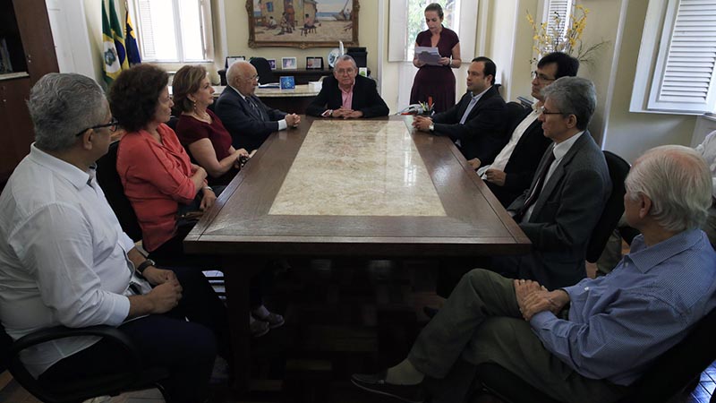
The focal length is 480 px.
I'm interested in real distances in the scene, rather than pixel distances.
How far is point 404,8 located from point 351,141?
4.44 m

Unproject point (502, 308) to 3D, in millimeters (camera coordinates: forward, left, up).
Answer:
(1474, -447, -331)

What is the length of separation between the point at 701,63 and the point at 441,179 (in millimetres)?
2249

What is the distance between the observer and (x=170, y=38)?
6895 millimetres

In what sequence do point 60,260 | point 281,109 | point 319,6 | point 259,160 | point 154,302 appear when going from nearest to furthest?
point 60,260 < point 154,302 < point 259,160 < point 281,109 < point 319,6

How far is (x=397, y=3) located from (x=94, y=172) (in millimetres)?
5508

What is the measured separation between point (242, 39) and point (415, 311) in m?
5.67

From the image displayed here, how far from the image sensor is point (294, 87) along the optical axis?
16.2 ft

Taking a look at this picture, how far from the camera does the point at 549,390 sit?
4.09 feet

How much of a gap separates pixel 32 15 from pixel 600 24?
5076mm

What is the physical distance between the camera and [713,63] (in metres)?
3.01

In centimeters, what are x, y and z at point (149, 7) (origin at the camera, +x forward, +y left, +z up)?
(674, 294, 274)

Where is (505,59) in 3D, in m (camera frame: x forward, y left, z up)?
(5.24, -1.62, 1.56)

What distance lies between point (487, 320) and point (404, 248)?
348 mm

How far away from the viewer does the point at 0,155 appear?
4.27m

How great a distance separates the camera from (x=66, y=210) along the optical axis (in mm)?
1182

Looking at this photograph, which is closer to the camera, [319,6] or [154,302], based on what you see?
[154,302]

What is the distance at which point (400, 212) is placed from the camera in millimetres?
1651

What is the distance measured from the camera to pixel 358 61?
6.38 meters

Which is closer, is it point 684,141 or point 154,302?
point 154,302

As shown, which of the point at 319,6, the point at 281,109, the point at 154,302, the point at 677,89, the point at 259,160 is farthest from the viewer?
the point at 319,6

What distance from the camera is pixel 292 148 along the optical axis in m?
2.60
